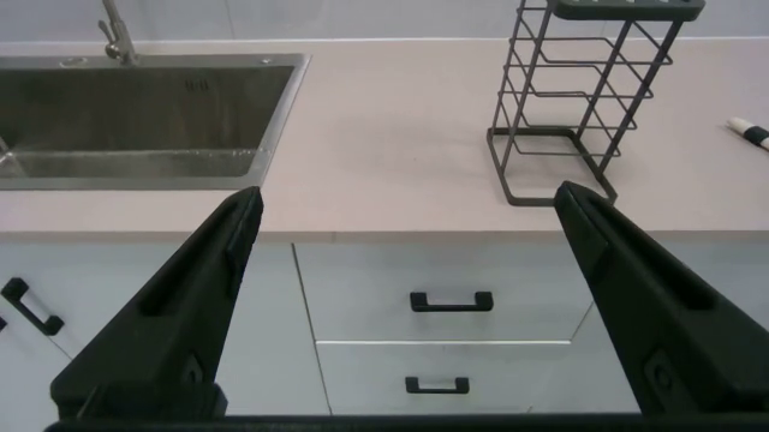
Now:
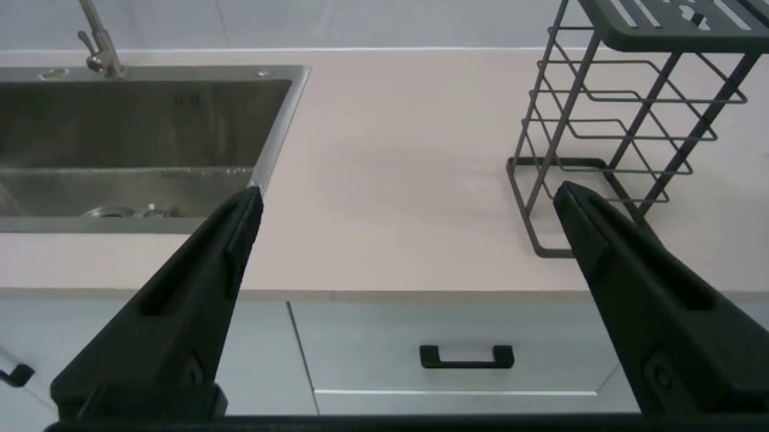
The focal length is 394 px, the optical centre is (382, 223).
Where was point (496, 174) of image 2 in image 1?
[477, 142]
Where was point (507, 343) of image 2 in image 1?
[487, 290]
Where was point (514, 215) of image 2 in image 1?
[491, 173]
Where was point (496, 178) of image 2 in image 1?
[477, 145]
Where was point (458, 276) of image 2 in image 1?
[441, 219]
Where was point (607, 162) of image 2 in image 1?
[575, 131]
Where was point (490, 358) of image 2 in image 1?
[472, 302]
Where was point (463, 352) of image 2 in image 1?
[448, 296]
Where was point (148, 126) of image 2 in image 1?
[159, 111]
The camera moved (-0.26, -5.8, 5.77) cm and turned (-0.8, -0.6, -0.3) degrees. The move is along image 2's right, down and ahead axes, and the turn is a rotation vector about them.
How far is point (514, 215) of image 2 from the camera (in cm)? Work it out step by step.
In image 1: (491, 173)
Lens distortion: small
Corrected for the turn = (491, 173) rotated by (0.8, 0.6, 0.3) degrees = (496, 168)
Disparity in y = 168 - 215 = -47 px
Pixels from centre = 168 - 223 = -55 px
Depth = (focal length · move down - pixels from centre · move ahead) / disparity = (394 · (-5.8) - (-55) · 5.77) / (-47) = (-2285.2 - (-317.35)) / (-47) = -1967.85 / (-47) = 41.9 cm
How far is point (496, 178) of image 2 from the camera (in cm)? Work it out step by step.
In image 1: (477, 145)
Lens distortion: small
Corrected for the turn = (477, 145) rotated by (0.8, 0.6, 0.3) degrees = (482, 140)
Disparity in y = 140 - 178 = -38 px
Pixels from centre = 140 - 223 = -83 px
Depth = (focal length · move down - pixels from centre · move ahead) / disparity = (394 · (-5.8) - (-83) · 5.77) / (-38) = (-2285.2 - (-478.91)) / (-38) = -1806.29 / (-38) = 47.5 cm
